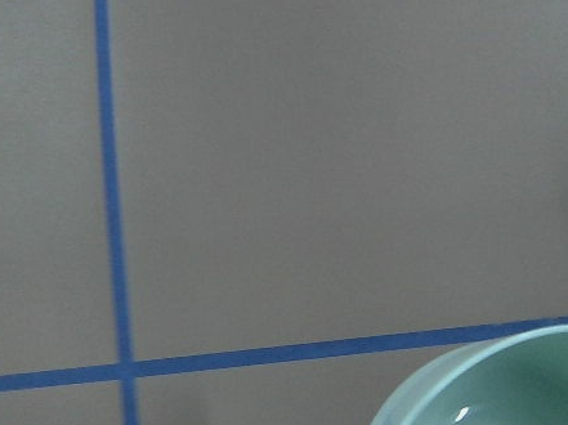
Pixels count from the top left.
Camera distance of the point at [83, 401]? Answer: It's about 39.4 centimeters away.
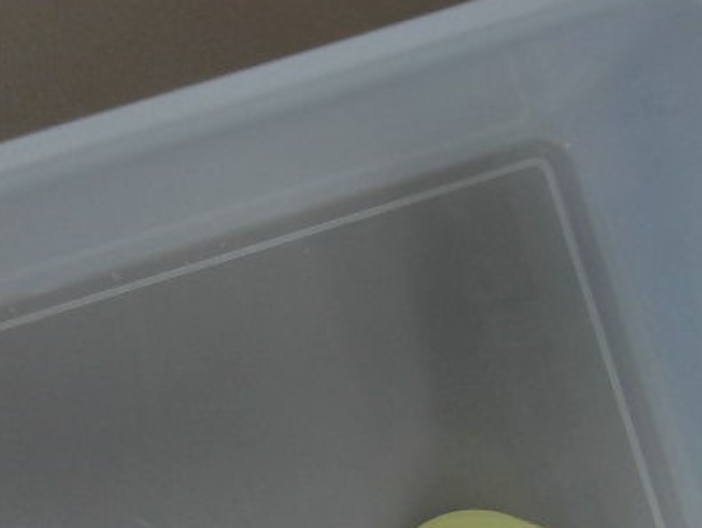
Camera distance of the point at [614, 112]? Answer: It's about 20.6 centimeters away.
